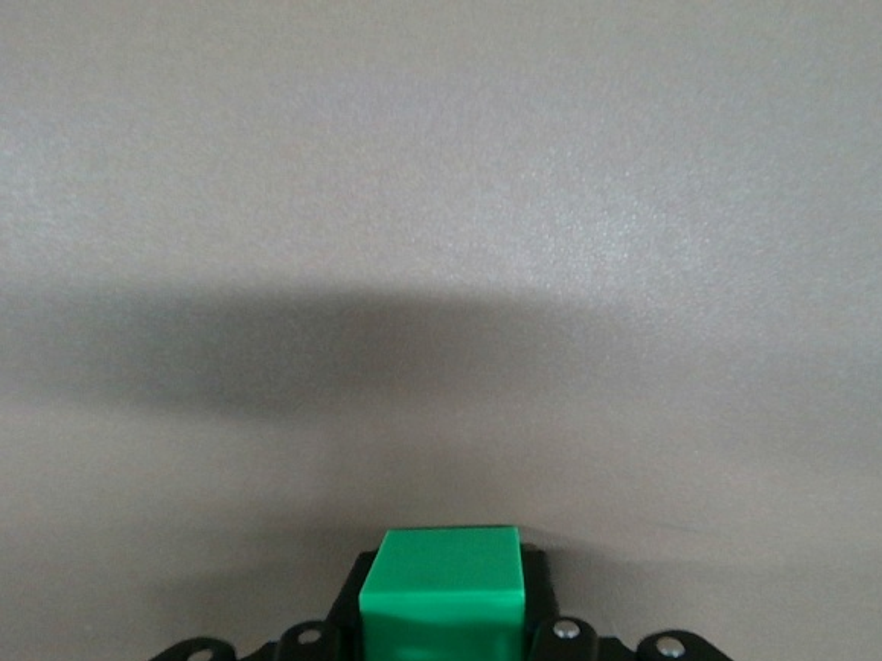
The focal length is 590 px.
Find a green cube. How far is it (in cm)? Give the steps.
Pixel: (445, 616)
Endpoints: (361, 628), (523, 628)
Span in the image = 523 − 361 = 162 px
Real span ≈ 3.3 cm
Depth = focal length × real span / span in the image = 590 × 3.3 / 162 = 12.0 cm
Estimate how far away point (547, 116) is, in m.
0.137
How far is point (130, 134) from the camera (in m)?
0.135
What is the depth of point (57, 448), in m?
0.145
